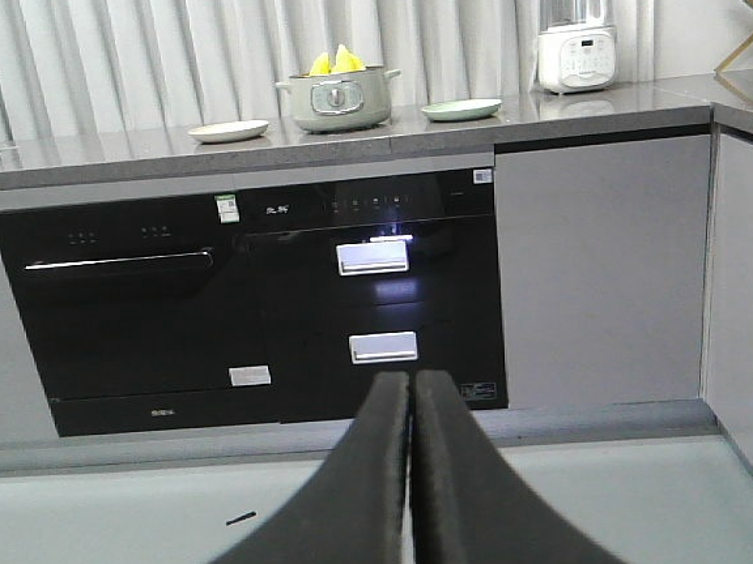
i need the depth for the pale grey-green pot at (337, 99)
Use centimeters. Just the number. 147.6
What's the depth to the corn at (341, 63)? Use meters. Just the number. 1.582
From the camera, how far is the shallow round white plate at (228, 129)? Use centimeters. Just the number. 161.8
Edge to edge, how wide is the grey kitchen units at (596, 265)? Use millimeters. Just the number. 456
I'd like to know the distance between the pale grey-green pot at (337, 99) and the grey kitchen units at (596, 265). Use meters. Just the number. 0.704
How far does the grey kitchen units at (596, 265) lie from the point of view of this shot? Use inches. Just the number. 58.9
